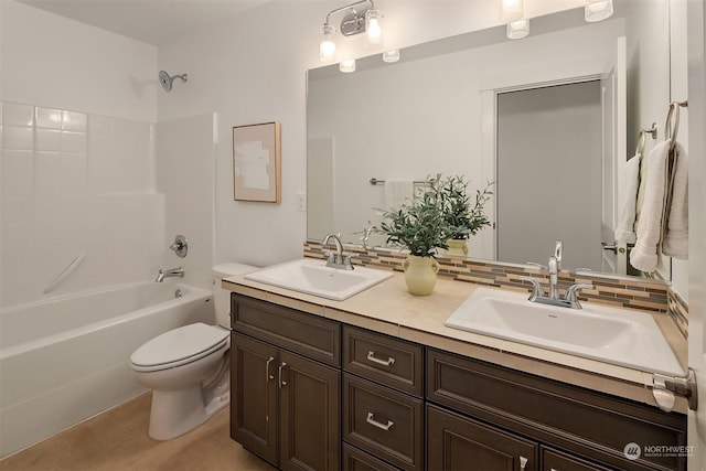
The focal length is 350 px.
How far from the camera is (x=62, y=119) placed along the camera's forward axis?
2.43m

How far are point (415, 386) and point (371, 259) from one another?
0.87 metres

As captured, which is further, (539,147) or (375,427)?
(539,147)

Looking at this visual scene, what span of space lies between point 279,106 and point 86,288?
6.35 ft

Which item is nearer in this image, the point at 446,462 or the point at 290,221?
the point at 446,462

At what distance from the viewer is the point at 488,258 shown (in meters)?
1.56

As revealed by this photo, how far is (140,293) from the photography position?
283 cm

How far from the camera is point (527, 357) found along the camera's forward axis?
2.89 ft

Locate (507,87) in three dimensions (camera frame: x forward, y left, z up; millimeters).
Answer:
(1488, -652, 622)

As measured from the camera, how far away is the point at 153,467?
5.42 feet

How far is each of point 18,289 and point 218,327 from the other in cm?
130

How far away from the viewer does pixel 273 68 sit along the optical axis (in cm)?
220

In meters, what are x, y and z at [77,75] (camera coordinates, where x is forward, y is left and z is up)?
(2.50, 1.94, 1.13)

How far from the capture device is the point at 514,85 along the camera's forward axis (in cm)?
148

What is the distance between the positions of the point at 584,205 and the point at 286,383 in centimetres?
135

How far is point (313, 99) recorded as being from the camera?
202 cm

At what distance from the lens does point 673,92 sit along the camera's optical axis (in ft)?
3.39

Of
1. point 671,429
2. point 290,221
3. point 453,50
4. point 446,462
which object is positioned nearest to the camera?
point 671,429

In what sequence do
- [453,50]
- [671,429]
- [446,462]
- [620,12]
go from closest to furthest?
[671,429]
[446,462]
[620,12]
[453,50]

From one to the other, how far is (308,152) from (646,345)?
1720 millimetres

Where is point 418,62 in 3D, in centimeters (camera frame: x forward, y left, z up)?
(169, -31, 83)

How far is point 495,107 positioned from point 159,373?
77.6 inches

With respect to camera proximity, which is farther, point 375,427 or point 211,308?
point 211,308
